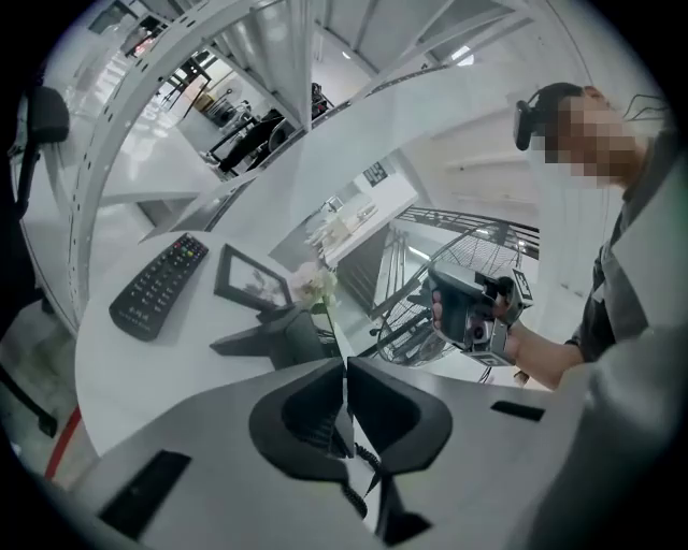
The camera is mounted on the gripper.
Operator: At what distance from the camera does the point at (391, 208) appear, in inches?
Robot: approximately 104.2in
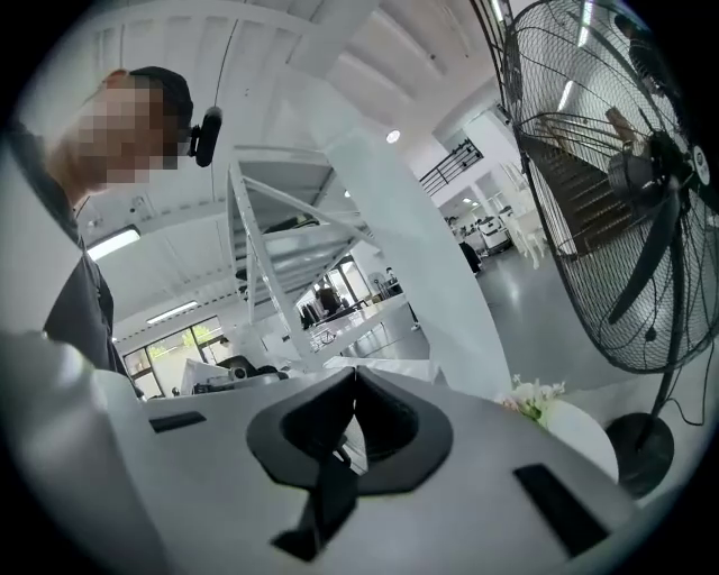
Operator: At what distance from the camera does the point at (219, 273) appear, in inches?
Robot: approximately 117.3in
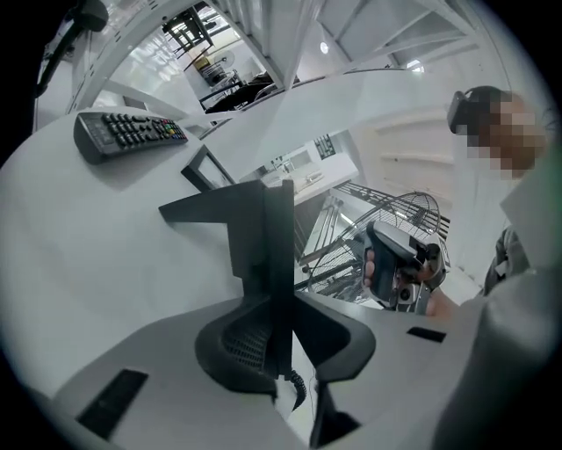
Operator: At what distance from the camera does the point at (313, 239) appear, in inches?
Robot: approximately 147.9in
